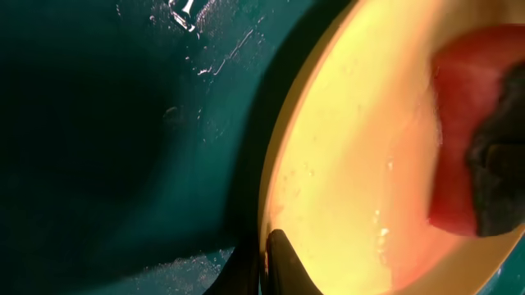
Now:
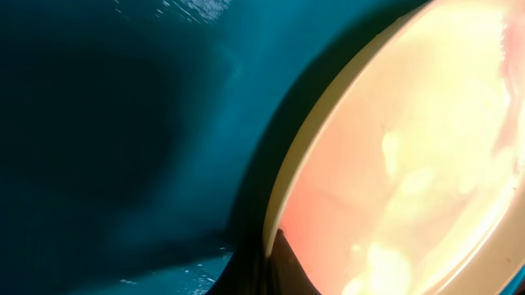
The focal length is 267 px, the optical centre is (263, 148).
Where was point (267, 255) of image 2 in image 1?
on the gripper
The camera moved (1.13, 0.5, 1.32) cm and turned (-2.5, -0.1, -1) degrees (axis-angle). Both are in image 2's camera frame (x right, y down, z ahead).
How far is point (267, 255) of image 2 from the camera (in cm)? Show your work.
Same point in image 1: it moves with the camera, so can't triangulate
Estimated depth ≈ 7.8 cm
